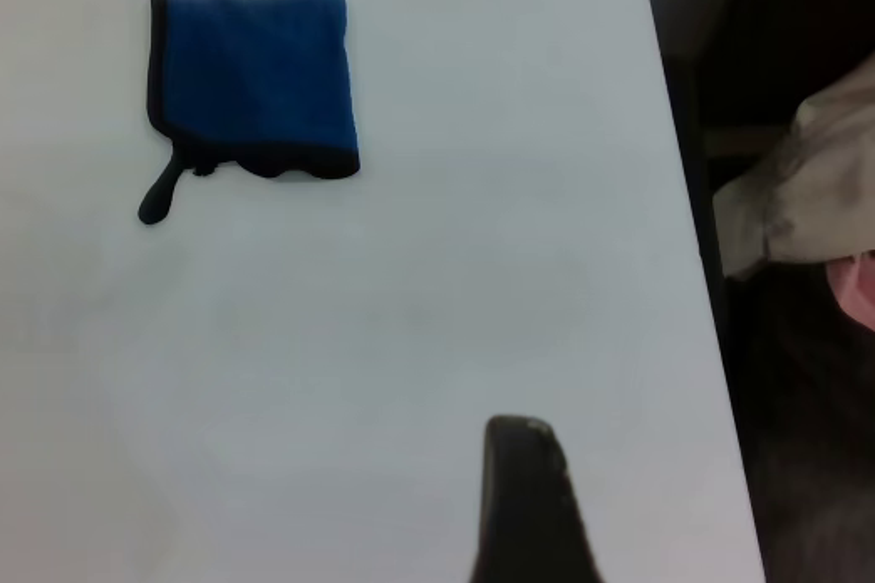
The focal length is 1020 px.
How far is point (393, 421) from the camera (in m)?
0.480
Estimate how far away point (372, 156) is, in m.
0.550
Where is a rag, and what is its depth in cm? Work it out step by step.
Position in the image: (250, 81)
Opposite edges: (148, 108), (351, 106)
Size in the image = sqrt((351 - 148)^2 + (108 - 106)^2) = 203 px
True size ≈ 11.1 cm
Distance = focal length * true size / size in the image = 1020 * 11.1 / 203 = 55.8 cm
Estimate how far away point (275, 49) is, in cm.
57.6
